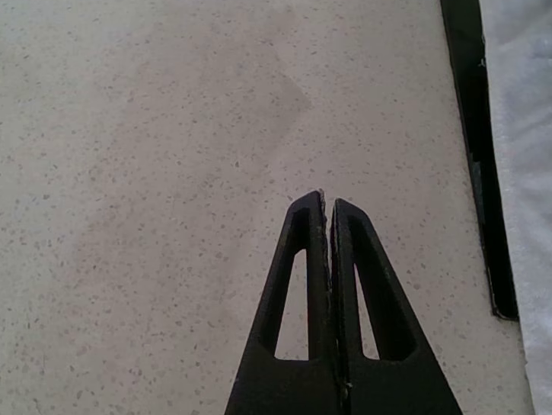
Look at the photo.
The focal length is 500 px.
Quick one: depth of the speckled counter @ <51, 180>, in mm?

roughly 354 millimetres

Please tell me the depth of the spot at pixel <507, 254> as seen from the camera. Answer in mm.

roughly 329 millimetres

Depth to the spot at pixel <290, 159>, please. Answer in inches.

roughly 14.6 inches

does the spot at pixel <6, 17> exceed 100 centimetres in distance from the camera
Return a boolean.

false

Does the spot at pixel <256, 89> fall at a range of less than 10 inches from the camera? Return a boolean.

false

